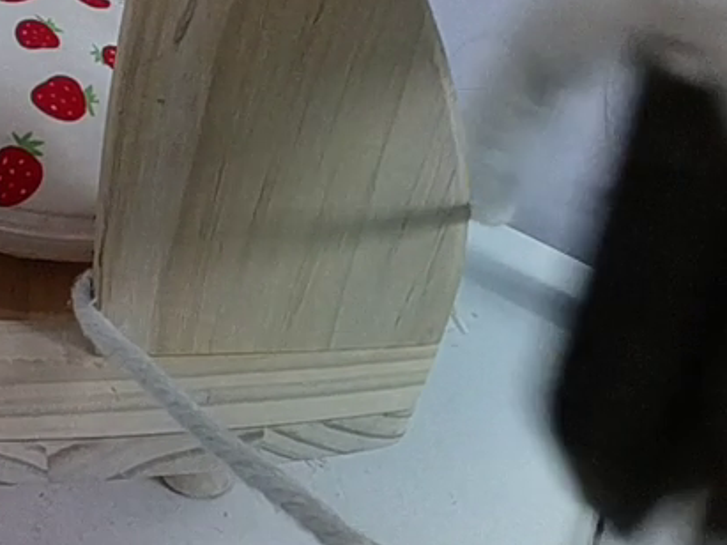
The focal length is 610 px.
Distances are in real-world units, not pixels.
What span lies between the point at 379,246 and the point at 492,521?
0.644 feet

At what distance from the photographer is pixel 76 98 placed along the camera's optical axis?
0.158m

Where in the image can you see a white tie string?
(220, 432)

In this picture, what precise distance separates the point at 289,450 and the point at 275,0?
12.0 centimetres

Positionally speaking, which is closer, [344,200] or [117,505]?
[344,200]

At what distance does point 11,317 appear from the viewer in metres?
0.165

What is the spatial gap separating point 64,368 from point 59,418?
0.048 feet

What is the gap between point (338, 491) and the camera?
0.272 m

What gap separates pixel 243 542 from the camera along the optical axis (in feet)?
0.761

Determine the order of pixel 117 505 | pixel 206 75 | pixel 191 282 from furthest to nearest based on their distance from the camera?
pixel 117 505, pixel 191 282, pixel 206 75

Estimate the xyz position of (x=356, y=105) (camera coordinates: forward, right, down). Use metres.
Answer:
(0.121, -0.002, -0.034)

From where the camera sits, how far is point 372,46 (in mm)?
115

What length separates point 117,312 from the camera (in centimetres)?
12.3

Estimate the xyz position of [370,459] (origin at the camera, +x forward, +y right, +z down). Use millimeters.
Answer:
(296, 3, 94)

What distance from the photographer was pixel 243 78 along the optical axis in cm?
10.8

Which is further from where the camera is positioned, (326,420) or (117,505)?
(117,505)

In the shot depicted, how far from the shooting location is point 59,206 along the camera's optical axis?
15.3 cm

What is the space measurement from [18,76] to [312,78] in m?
0.099
